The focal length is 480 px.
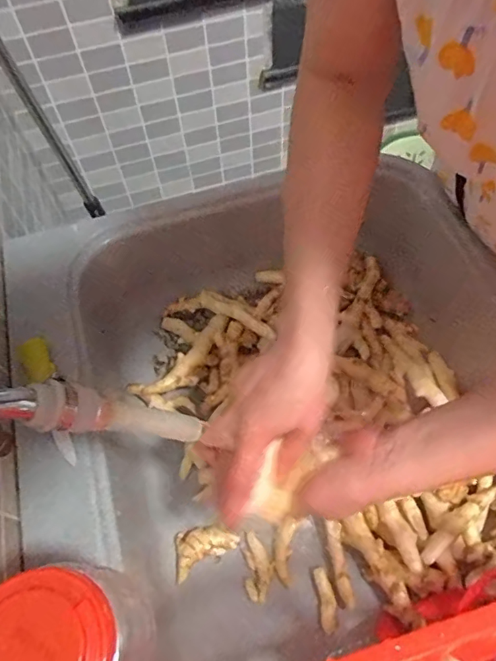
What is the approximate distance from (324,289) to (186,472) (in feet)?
1.112

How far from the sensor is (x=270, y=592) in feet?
1.735

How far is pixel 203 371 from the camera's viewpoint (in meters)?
0.643

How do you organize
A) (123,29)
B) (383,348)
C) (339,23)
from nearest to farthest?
(339,23) → (383,348) → (123,29)

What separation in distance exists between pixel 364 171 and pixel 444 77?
0.105 meters

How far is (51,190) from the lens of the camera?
94.6cm

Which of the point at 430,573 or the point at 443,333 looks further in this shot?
the point at 443,333

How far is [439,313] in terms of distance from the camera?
64.7 centimetres

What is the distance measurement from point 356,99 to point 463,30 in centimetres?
12.1

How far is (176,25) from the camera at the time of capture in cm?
78.6

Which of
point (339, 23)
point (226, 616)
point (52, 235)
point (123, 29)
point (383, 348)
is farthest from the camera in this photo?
point (123, 29)

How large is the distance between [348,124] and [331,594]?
471 millimetres

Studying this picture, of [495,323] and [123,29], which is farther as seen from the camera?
[123,29]

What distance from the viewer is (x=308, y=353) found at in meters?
0.375

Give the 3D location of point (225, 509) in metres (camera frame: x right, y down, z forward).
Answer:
(-0.019, 0.148, 0.395)

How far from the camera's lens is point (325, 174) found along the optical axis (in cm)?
38.2

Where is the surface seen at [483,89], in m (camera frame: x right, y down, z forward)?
(0.135, -0.139, 0.275)

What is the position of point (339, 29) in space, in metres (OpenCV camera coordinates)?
(0.066, -0.219, 0.348)

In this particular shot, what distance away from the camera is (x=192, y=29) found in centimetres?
82.6

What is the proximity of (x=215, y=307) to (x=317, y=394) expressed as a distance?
0.326 meters

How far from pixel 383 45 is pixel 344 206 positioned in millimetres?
119

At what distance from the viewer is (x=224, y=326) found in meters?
0.669

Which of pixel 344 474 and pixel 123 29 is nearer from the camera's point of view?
pixel 344 474
